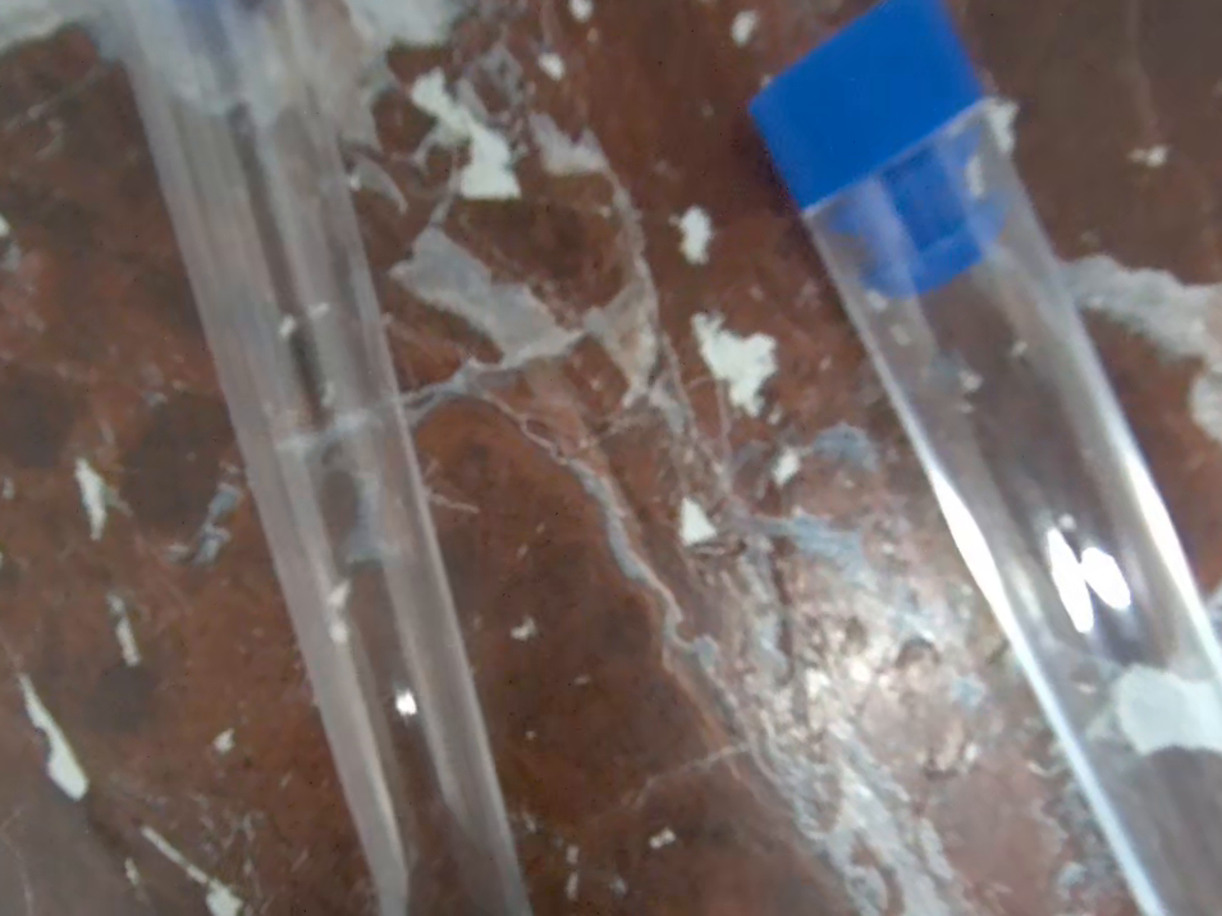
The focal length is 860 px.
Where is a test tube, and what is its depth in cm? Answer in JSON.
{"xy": [875, 119], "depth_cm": 6.6}
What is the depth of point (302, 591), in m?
0.09
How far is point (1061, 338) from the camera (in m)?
0.08
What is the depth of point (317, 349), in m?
0.09
